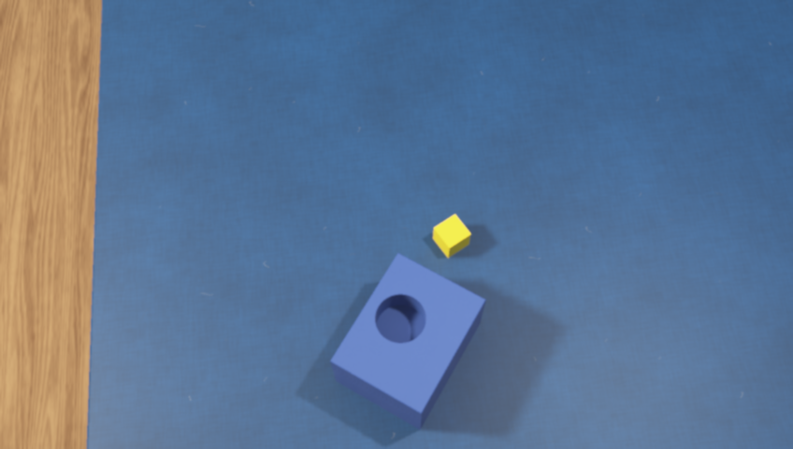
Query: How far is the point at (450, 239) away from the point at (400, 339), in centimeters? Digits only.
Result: 9
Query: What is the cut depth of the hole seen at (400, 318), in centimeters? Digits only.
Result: 2
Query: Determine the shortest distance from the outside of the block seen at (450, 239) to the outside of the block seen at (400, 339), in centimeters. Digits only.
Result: 4
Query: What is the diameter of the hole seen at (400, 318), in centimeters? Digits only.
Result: 4
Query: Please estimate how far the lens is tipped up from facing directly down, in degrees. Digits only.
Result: 25
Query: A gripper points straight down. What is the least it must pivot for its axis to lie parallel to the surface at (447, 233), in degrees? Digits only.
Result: 90
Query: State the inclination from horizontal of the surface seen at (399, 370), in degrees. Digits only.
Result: 0
